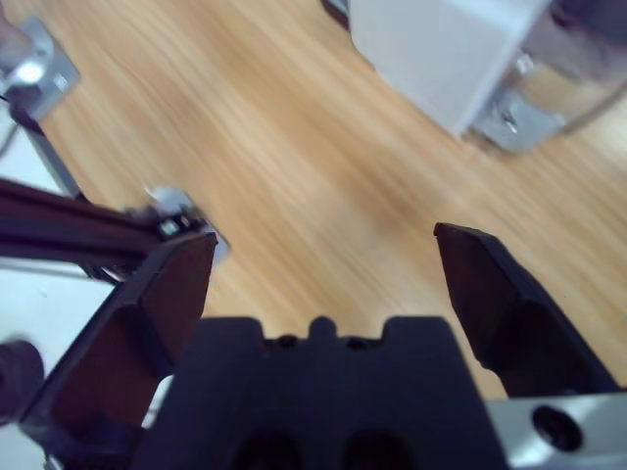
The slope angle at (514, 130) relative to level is 90°.
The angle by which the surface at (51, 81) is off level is 6°.
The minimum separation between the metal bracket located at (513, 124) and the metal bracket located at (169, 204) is 288 millimetres.
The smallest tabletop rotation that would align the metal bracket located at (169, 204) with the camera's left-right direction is 40°.
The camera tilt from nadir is 15°.
